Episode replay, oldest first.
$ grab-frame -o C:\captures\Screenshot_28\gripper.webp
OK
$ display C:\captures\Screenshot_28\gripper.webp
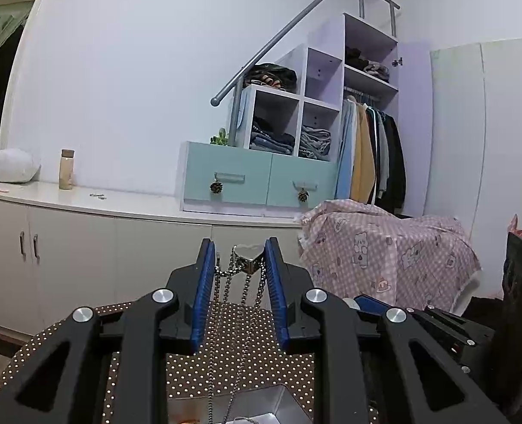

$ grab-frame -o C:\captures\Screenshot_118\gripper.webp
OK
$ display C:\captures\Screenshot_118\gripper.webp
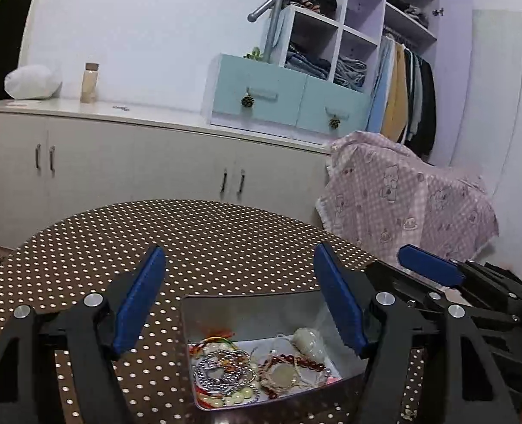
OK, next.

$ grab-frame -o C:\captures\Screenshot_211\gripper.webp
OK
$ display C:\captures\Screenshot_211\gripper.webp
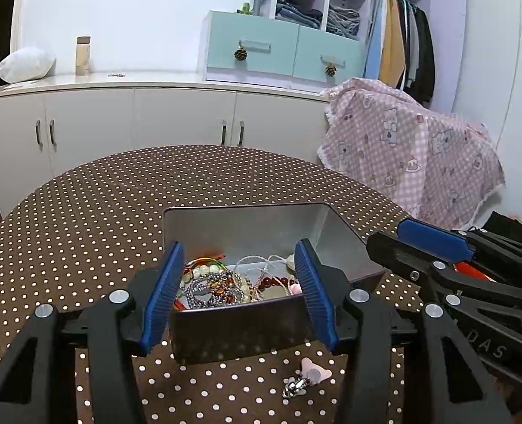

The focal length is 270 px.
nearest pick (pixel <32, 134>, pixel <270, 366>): pixel <270, 366>
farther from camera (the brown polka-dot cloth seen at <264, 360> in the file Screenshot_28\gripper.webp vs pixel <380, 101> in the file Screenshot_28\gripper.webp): pixel <380, 101> in the file Screenshot_28\gripper.webp
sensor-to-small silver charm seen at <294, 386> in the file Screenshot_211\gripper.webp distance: 14.5 centimetres
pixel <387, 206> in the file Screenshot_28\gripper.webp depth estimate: 135.4 centimetres
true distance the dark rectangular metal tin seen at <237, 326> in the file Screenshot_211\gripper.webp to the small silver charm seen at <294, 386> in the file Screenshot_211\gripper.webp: 6.2 centimetres
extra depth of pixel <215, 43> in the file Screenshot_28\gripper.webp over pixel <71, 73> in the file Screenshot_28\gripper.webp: 25.4 centimetres
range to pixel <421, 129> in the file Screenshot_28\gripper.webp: 128.8 centimetres
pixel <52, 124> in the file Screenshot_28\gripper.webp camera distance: 103.2 centimetres
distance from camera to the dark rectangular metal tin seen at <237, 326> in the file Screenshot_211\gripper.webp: 13.6 centimetres
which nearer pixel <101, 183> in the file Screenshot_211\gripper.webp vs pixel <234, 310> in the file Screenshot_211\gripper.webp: pixel <234, 310> in the file Screenshot_211\gripper.webp
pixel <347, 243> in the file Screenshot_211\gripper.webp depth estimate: 20.5 centimetres
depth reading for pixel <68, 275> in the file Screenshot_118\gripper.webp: 22.7 centimetres
